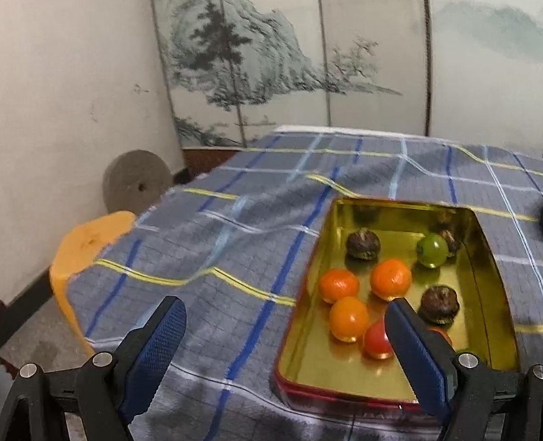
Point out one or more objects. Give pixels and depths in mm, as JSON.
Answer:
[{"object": "gold tin tray", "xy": [494, 279], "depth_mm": 200}, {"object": "blue-grey checked tablecloth", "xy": [235, 241], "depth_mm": 356}, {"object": "orange stool", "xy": [90, 246], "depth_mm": 689}, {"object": "painted folding screen", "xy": [330, 21], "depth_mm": 983}, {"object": "round grey stone disc", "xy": [136, 180], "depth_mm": 1500}]

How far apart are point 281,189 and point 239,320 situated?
199 mm

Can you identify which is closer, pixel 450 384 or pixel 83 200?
pixel 450 384

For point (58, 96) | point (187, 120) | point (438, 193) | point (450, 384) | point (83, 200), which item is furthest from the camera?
point (187, 120)

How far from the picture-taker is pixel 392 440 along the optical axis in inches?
5.75

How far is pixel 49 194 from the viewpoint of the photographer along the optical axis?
1.124m

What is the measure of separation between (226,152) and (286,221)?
1355mm

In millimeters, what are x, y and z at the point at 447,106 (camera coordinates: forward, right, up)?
(807, 606, 396)

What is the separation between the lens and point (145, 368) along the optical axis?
0.241 ft

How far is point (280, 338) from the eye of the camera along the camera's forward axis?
241 millimetres

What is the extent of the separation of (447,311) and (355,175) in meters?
0.265

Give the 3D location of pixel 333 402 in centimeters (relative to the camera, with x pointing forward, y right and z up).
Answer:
(15.0, 3.7, -11.2)

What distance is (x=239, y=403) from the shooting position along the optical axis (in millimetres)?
183

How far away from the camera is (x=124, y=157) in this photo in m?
1.413

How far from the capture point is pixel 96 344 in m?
0.243

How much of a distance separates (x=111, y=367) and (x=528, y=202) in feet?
1.861

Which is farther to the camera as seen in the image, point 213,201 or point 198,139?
point 198,139

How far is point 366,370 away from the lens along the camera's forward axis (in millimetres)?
202
